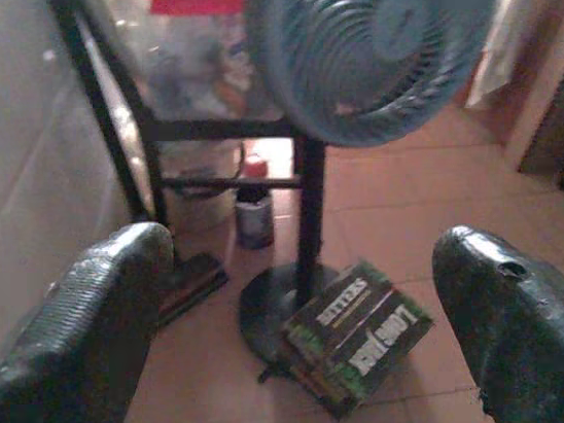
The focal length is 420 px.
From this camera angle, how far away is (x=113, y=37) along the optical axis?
26.16 inches

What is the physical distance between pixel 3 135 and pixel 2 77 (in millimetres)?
69

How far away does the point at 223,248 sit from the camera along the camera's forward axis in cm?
105.4

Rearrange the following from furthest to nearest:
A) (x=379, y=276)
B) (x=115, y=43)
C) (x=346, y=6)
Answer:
(x=379, y=276) → (x=115, y=43) → (x=346, y=6)

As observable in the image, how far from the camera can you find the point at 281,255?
1042 millimetres

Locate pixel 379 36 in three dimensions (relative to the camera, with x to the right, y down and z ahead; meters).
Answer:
(0.089, -0.161, 0.391)

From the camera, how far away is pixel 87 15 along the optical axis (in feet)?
2.14

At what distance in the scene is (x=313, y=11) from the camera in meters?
0.36

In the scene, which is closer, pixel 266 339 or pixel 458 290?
pixel 458 290

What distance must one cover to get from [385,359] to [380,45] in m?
0.54

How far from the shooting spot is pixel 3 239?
469mm

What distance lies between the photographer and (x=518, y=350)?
6.9cm

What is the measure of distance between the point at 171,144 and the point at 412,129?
534 mm

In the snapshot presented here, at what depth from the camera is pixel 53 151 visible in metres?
0.60

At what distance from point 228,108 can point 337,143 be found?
14.01 inches

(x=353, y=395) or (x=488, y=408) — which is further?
(x=353, y=395)

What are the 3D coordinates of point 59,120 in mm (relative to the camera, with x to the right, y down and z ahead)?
(-338, -137, 633)
